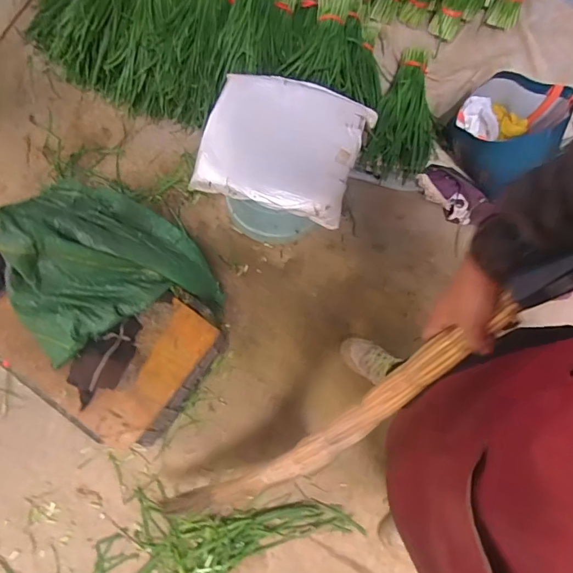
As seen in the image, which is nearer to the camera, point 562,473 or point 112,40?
point 562,473

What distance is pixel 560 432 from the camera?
284mm

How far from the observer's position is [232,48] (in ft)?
3.953

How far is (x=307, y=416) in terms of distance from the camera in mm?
1105

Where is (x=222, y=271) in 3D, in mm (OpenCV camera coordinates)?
(-182, -41, 1239)

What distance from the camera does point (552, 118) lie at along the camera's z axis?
1.235 m

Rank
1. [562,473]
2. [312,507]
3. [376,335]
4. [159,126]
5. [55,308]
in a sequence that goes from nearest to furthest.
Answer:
[562,473]
[55,308]
[312,507]
[376,335]
[159,126]

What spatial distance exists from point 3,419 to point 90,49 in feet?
3.543

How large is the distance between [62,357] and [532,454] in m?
0.819

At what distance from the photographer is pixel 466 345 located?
19.65 inches

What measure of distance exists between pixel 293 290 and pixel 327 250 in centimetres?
15.5

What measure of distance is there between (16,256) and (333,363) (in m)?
0.762

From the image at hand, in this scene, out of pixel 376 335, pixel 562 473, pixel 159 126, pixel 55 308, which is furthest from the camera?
pixel 159 126

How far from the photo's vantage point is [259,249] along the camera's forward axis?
1.260m

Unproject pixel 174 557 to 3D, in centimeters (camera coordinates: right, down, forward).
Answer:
(-25.4, 61.5, 99.7)

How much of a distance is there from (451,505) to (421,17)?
1.587 m

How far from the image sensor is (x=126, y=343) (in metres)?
0.857

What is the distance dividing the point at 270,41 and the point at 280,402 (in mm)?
972

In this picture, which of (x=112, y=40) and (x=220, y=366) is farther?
(x=112, y=40)

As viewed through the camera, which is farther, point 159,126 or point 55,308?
point 159,126

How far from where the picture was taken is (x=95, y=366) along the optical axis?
2.730 feet

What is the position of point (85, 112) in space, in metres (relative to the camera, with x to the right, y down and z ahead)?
(-0.643, -0.555, 1.402)

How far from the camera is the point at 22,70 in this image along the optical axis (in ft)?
4.693
